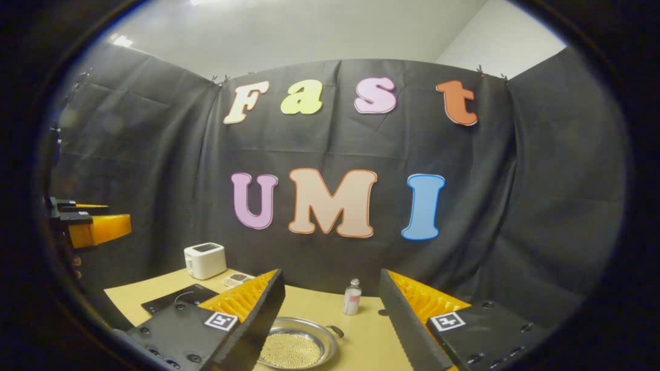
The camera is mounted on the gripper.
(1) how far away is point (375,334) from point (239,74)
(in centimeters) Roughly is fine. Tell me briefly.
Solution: Close to 181 cm.
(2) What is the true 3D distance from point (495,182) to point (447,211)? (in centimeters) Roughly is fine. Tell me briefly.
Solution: Estimated: 29 cm.
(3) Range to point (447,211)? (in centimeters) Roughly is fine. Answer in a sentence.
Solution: The depth is 69 cm.
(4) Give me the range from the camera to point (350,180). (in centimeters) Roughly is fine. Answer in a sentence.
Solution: It's 78 cm away.
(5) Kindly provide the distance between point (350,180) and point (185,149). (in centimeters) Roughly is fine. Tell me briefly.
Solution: Just about 94 cm.
